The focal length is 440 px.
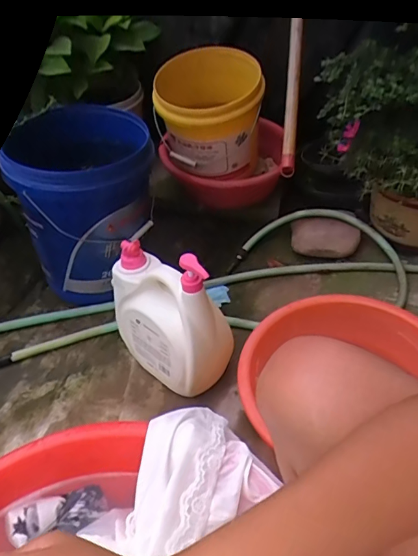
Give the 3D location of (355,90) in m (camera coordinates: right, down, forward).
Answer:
(0.327, -0.420, 0.984)

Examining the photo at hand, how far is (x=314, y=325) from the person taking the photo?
832 millimetres

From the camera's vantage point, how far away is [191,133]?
1.09 metres

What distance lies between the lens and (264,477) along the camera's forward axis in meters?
0.55

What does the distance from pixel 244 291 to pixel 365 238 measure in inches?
12.79

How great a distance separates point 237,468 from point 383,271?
2.214ft

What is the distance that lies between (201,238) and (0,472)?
81.1 cm

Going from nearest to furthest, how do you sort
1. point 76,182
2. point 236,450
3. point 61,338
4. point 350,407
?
point 350,407, point 236,450, point 76,182, point 61,338

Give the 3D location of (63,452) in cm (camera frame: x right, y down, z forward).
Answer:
(-20.3, 24.4, 61.5)

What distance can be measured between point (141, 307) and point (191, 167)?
0.50m

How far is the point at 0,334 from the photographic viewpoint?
1019 mm

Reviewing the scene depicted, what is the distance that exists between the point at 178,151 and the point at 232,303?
42.4 centimetres

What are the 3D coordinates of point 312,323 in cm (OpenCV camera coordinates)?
(19.6, 8.6, 83.2)

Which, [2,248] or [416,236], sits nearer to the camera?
[416,236]

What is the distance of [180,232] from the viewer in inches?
50.00

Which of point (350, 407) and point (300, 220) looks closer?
point (350, 407)

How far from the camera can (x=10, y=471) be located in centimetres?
59.7

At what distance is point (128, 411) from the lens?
0.86 meters

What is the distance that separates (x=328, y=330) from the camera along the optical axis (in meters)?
0.84

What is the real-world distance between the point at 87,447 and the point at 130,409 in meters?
0.25

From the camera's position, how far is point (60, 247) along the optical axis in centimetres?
94.9

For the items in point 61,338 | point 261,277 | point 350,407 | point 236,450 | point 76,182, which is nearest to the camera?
point 350,407

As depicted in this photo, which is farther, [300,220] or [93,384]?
[300,220]
